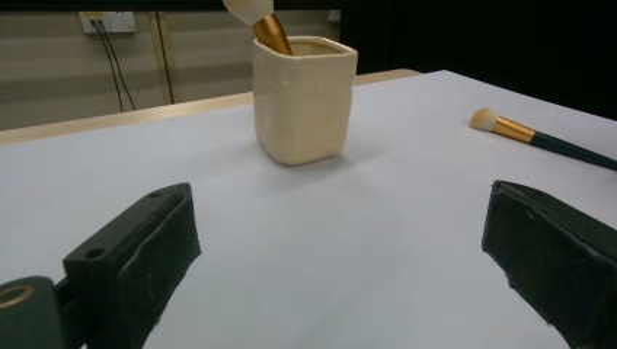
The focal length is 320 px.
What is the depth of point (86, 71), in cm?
118.3
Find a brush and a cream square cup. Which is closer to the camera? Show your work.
Brush: pixel (486, 121), depth ~ 41.6 cm
Cream square cup: pixel (303, 82), depth ~ 26.6 cm
Depths: 26.6 < 41.6
Closer to the camera: cream square cup
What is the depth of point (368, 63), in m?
1.517
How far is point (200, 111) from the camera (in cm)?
47.1
